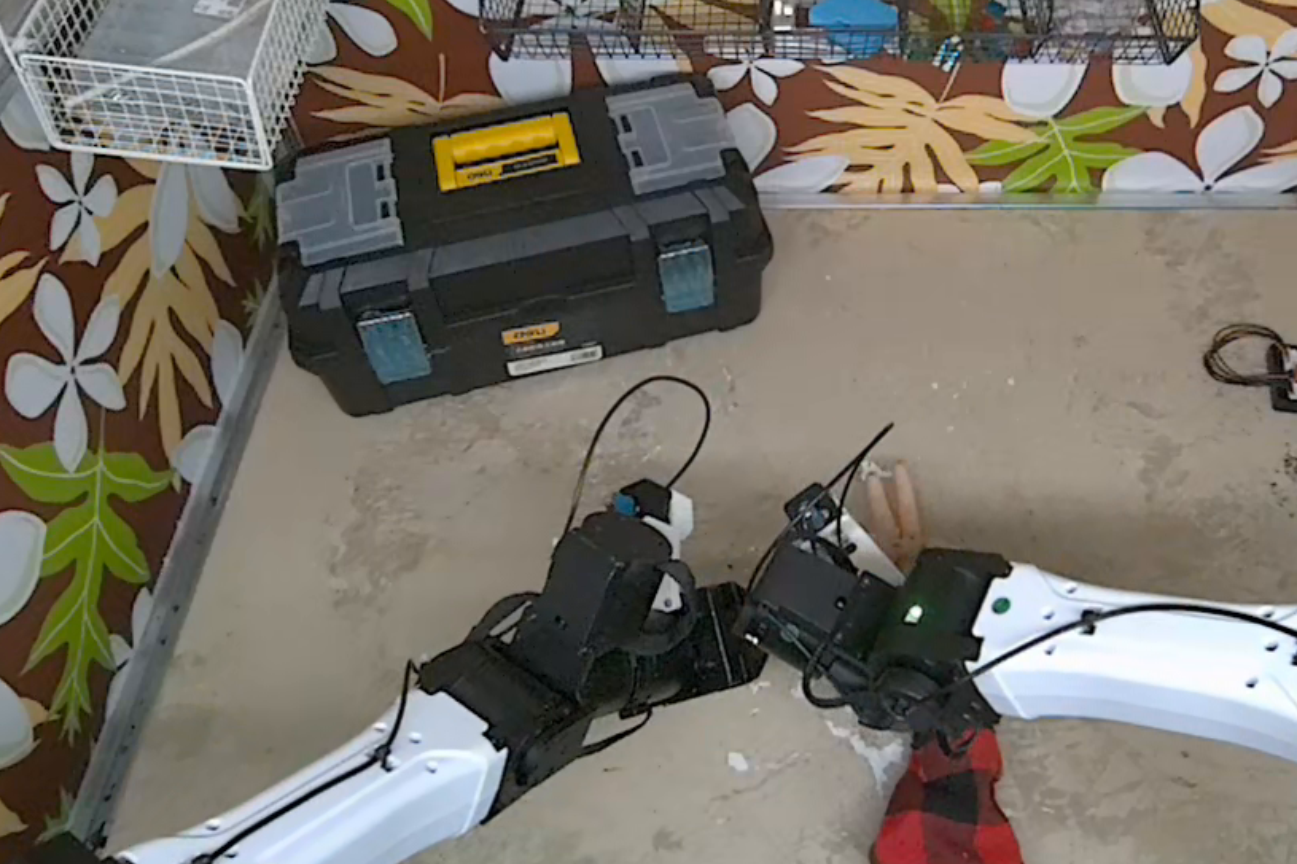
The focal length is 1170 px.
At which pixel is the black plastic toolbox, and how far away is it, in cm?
(521, 241), 97.0 cm
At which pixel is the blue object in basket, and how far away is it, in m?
(860, 26), 0.954 m
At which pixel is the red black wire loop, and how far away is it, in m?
(1277, 371), 1.083 m
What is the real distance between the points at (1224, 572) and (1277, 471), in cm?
11.8
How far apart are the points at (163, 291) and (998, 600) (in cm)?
79.0
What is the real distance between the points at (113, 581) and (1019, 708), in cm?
74.4
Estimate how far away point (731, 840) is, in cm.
83.7
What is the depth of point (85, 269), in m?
0.902
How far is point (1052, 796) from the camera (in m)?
0.856
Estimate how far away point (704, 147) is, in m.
1.024
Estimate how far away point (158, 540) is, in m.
1.016
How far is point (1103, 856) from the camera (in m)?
0.834
